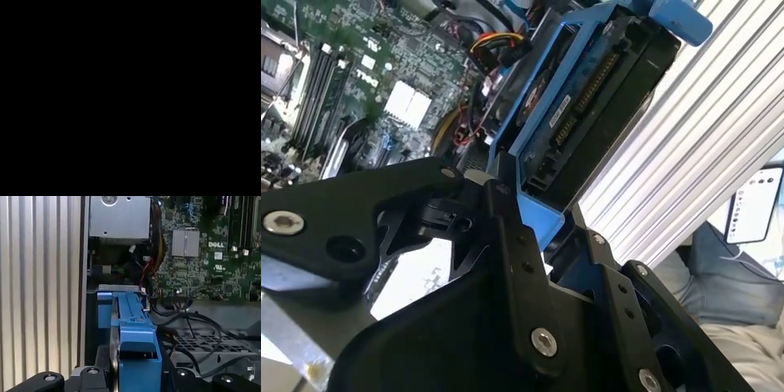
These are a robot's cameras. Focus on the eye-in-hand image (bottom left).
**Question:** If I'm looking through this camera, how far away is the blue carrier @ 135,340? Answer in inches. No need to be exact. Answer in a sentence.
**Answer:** I'd say 5 inches.

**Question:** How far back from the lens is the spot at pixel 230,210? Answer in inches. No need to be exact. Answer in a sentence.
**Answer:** I'd say 17 inches.

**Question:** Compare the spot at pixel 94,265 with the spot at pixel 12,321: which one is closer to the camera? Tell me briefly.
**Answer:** Closer: the spot at pixel 94,265

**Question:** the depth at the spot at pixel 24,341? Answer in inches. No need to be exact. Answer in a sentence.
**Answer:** Its depth is about 17 inches.

